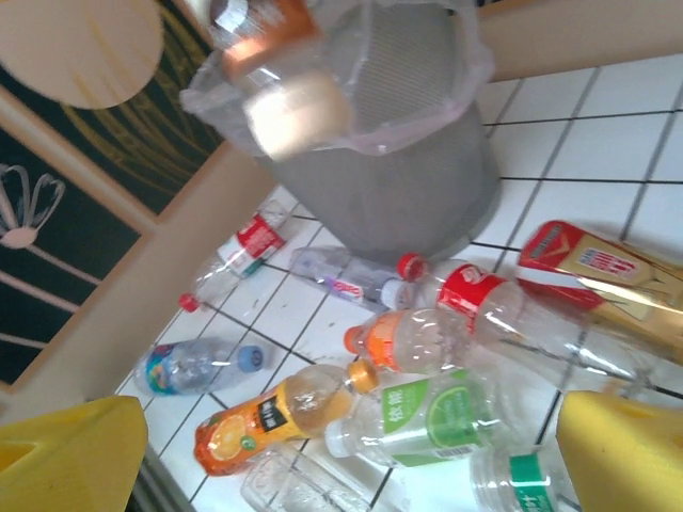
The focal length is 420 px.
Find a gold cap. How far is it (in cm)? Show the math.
Pixel: (361, 370)
Endpoints: (351, 382), (375, 370)
Size in the image = √((375 - 351)² + (382 - 370)²) = 27 px
Actual size ≈ 2.5 cm
Distance = focal length · actual size / size in the image = 420 · 2.5 / 27 = 38.9 cm
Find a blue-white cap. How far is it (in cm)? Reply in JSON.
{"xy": [250, 356], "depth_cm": 50.0}
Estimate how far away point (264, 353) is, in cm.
55.0
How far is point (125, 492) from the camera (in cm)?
8.5
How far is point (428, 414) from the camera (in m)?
0.319
